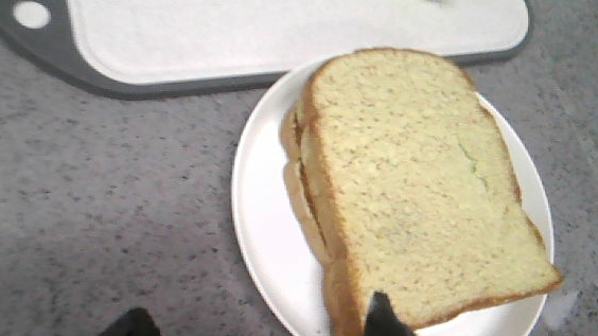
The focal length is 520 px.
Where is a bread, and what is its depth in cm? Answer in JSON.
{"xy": [401, 180], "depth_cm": 25.2}
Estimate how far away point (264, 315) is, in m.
0.248
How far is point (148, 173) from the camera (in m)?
0.252
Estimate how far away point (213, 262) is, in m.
0.248
